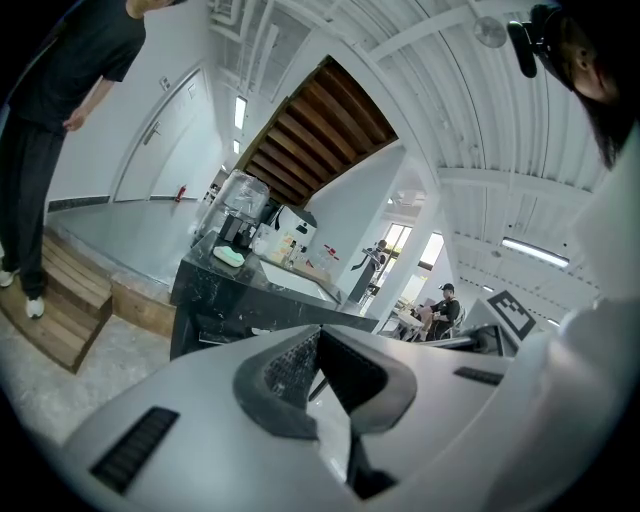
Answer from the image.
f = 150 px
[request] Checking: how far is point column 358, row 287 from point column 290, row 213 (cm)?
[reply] It comes to 137.9cm.
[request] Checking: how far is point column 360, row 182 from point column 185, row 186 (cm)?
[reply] It comes to 388.0cm.
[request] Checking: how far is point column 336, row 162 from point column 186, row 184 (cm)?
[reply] It comes to 347.0cm.
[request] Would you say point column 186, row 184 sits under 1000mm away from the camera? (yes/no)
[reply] No.
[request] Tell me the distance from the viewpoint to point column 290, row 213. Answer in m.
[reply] The camera is 1.861m from point column 290, row 213.
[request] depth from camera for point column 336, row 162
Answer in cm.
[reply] It's 204.8cm away.
